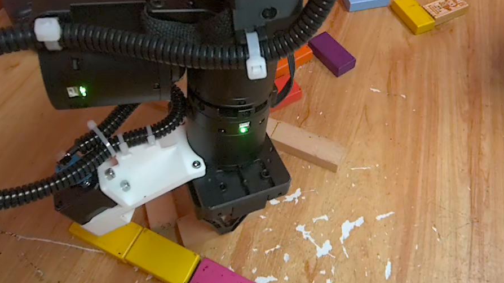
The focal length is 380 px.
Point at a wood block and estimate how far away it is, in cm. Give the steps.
Pixel: (159, 256)
Endpoints: (134, 242), (192, 274)
Span in pixels = sqrt((192 - 134)**2 + (274 - 242)**2) = 66 px
Actual span ~ 5.9 cm
Distance from the camera = focal length * actual span / span in pixels = 380 * 5.9 / 66 = 34.0 cm
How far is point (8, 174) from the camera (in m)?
0.385
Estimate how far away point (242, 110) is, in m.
0.235
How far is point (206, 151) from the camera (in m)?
0.257
